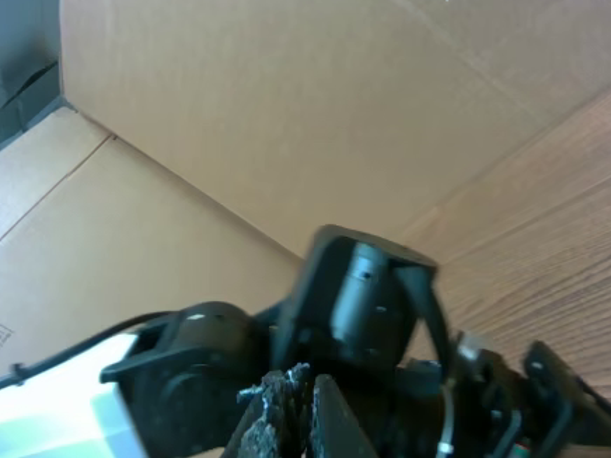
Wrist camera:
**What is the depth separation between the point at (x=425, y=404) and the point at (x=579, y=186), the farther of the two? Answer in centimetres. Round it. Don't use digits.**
Twenty-four centimetres

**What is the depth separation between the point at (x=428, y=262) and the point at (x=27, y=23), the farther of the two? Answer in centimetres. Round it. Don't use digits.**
Two hundred ninety-two centimetres

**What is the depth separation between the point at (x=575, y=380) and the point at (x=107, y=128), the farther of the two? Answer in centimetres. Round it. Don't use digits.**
Eighty-five centimetres

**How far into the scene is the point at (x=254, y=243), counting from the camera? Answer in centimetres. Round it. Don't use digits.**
One hundred sixteen centimetres

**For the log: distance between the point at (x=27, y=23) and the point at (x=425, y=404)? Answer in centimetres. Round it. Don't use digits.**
Three hundred eighty-three centimetres

